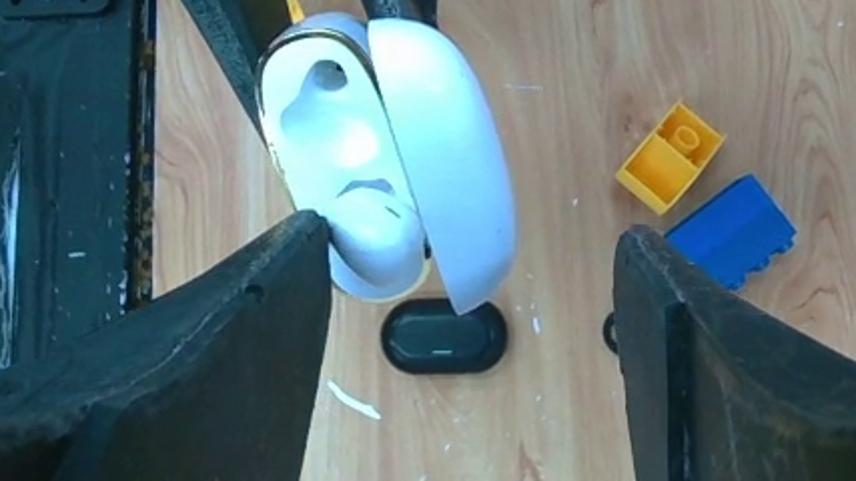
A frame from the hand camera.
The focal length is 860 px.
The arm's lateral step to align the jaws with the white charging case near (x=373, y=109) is 1.7 cm left.
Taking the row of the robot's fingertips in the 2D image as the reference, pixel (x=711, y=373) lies below it.
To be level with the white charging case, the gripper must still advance 1.6 cm.
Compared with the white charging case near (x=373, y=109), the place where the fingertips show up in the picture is lower.
